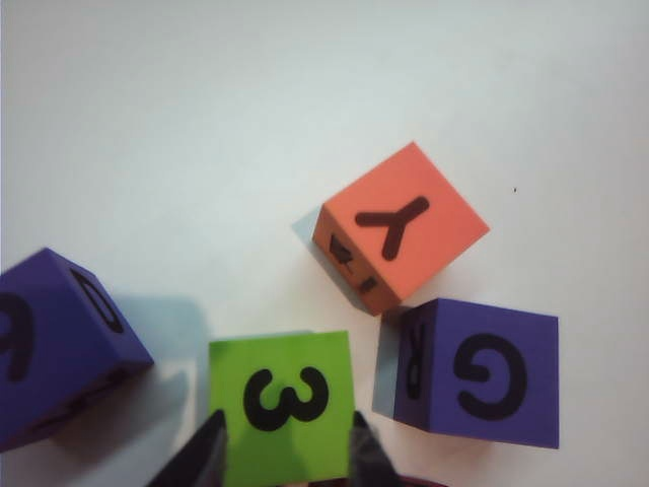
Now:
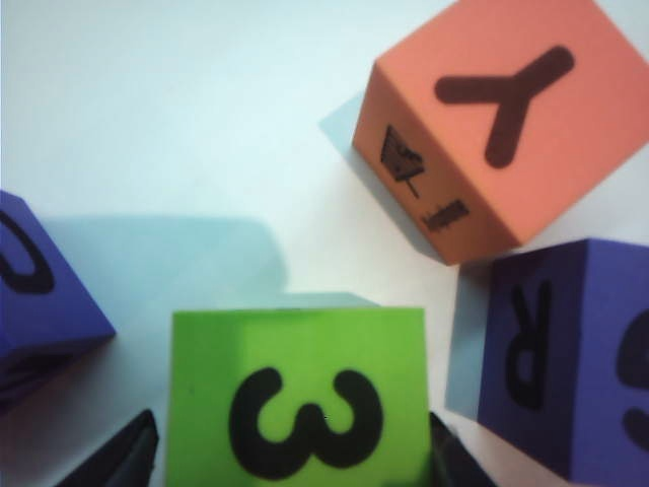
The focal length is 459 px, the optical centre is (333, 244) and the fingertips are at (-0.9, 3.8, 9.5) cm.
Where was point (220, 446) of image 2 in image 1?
[239, 414]
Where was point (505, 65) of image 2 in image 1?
[392, 206]
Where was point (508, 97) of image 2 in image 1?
[394, 223]
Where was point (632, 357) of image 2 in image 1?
[462, 363]
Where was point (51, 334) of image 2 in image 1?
[131, 356]
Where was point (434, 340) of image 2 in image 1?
[365, 364]
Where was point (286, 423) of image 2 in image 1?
[275, 399]
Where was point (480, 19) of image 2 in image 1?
[379, 182]
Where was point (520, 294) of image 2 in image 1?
[413, 333]
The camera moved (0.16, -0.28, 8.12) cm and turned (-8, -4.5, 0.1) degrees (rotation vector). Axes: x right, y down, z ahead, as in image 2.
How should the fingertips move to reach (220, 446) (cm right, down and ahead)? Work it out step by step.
Same point in image 1: (239, 414)
Lens distortion: small
Without the rotation = (239, 414) rotated by (8, 4.5, -0.1) degrees = (279, 343)
Disparity in y = 343 - 446 = -103 px
Pixels from centre = 343 - 244 = 99 px
Depth = (focal length * move down - pixels from centre * move ahead) / disparity = (459 * (-0.28) - 99 * 8.12) / (-103) = (-128.52 - 803.88) / (-103) = -932.4 / (-103) = 9.1 cm
Right of the camera = (x - centre x) * depth / focal length = (220 - 333) * 9.1 / 459 = -2.2 cm
Down from the camera = (y - centre y) * depth / focal length = (446 - 244) * 9.1 / 459 = 4.0 cm
Offset = (right, down, depth) - fingertips = (-2.2, 4.0, 9.1) - (-0.9, 3.8, 9.5) = (-1.3, 0.2, -0.4) cm
Between the fingers? yes
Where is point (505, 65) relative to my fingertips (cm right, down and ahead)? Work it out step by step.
Same point in image 1: (392, 206)
Lens distortion: small
Without the rotation = (392, 206) rotated by (8, 4.5, -0.1) degrees = (431, 139)
Disparity in x = 431 - 505 = -74 px
Pixels from centre = 431 - 333 = 98 px
Depth = (focal length * move right - pixels from centre * move ahead) / disparity = (459 * 0.16 - 98 * 8.12) / (-74) = (73.44 - 795.76) / (-74) = -722.32 / (-74) = 9.8 cm
Right of the camera = (x - centre x) * depth / focal length = (505 - 333) * 9.8 / 459 = 3.7 cm
Down from the camera = (y - centre y) * depth / focal length = (65 - 244) * 9.8 / 459 = -3.8 cm
Offset = (right, down, depth) - fingertips = (3.7, -3.8, 9.8) - (-0.9, 3.8, 9.5) = (4.6, -7.6, 0.3) cm
Between the fingers? no
